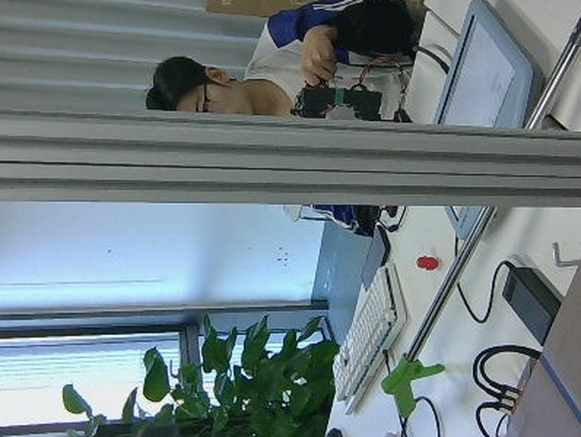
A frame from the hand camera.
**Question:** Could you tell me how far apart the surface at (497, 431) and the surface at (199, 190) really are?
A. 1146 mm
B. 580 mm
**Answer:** B.

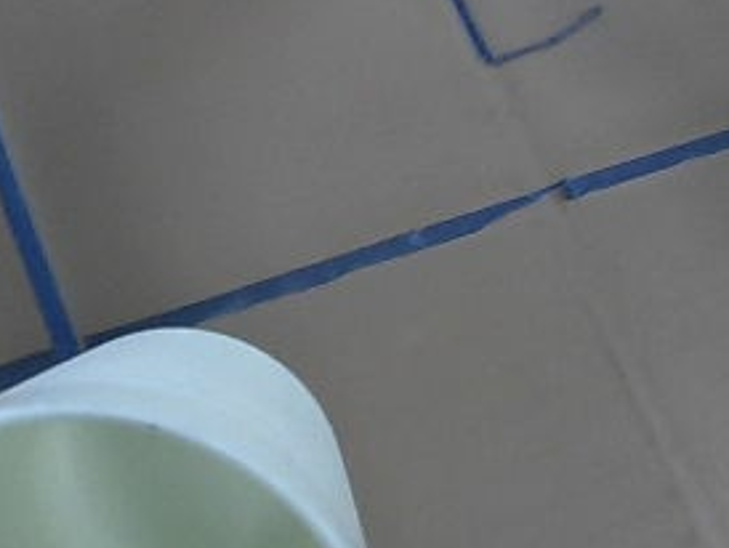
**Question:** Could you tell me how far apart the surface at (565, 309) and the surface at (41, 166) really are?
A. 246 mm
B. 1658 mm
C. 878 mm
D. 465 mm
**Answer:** A.

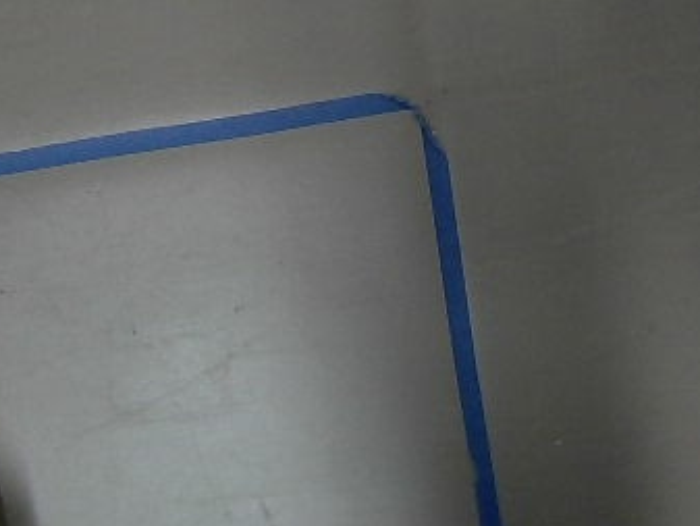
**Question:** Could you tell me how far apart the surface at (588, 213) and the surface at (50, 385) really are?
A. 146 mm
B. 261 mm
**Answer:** B.

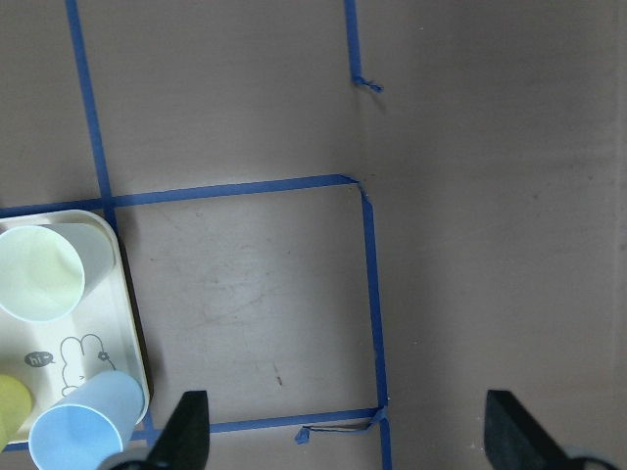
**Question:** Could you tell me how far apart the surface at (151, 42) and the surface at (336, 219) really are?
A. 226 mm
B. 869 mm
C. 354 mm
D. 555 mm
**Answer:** A.

